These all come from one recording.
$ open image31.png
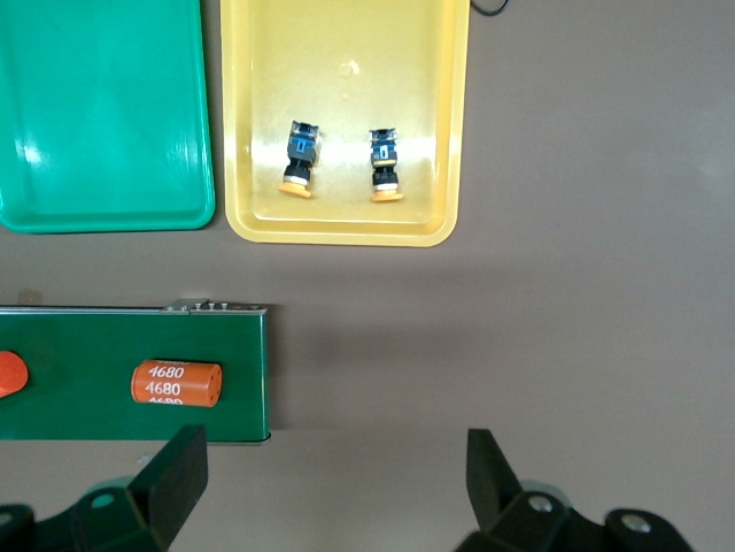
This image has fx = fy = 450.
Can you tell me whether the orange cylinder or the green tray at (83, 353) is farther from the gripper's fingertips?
green tray
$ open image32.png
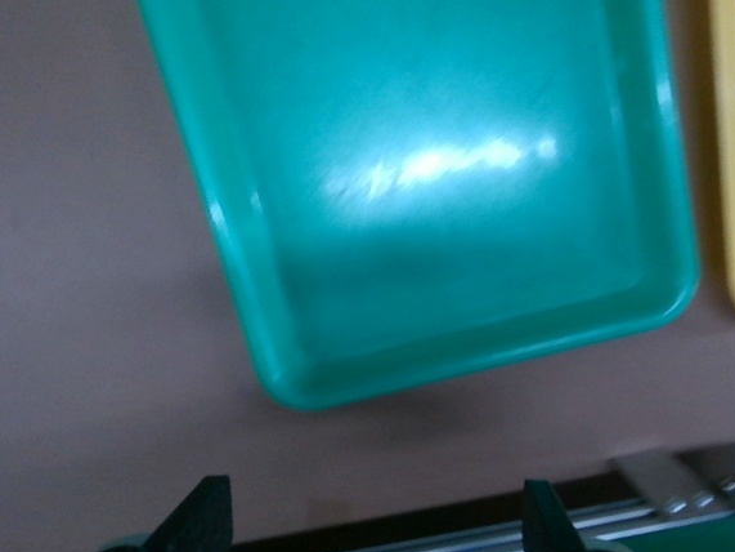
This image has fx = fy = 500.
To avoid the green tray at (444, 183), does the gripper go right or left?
left
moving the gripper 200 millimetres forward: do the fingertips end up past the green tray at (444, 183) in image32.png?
yes
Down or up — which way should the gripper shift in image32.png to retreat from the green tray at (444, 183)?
down
